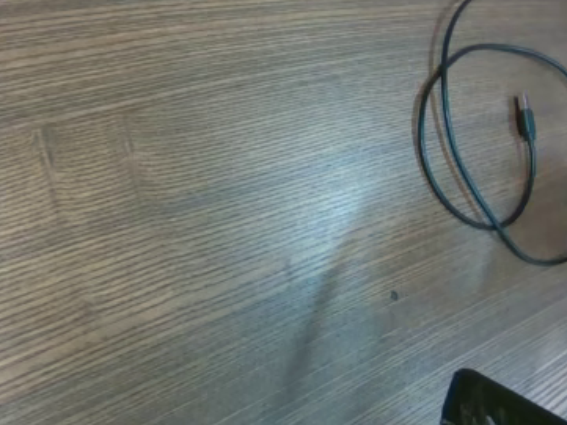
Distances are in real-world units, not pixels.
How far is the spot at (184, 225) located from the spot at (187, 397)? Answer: 7.8 centimetres.
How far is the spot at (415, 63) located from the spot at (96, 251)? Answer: 23.5 centimetres.
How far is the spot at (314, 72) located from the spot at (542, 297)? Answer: 23.7 centimetres.
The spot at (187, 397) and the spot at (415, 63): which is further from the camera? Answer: The spot at (415, 63).
